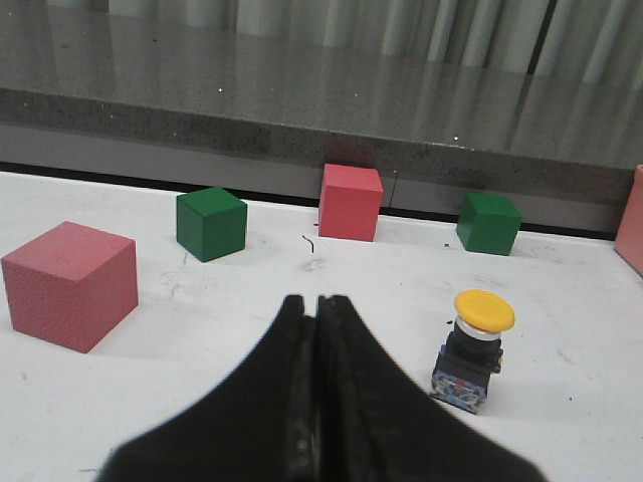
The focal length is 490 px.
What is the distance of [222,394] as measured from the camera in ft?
0.242

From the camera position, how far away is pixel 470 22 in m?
1.116

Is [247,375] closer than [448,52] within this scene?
Yes

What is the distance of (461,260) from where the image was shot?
52.1cm

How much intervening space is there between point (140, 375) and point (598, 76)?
1.195 m

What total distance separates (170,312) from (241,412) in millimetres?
340

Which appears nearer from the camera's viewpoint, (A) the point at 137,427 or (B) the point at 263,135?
(A) the point at 137,427

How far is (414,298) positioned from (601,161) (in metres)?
0.307

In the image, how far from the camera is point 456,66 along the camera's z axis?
1093 millimetres

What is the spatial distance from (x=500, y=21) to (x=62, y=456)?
3.825ft

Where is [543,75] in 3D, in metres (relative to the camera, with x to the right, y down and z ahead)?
(0.512, -0.332, 1.152)

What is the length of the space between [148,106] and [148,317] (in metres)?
0.256

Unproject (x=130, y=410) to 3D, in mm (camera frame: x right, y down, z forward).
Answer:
(-118, 117, 304)

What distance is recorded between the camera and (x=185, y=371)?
1.107ft

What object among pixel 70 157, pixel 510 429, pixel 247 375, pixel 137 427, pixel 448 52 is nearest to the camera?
pixel 247 375

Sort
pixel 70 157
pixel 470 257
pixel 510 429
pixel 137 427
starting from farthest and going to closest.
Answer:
pixel 70 157
pixel 470 257
pixel 510 429
pixel 137 427

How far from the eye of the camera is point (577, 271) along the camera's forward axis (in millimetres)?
530

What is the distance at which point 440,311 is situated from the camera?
436mm

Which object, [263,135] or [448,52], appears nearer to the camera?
[263,135]

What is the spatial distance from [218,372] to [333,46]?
93.3cm

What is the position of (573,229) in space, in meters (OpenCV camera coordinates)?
(0.309, 0.013, 0.612)

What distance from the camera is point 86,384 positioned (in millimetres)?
317

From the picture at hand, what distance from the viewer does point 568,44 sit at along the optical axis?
1130 millimetres
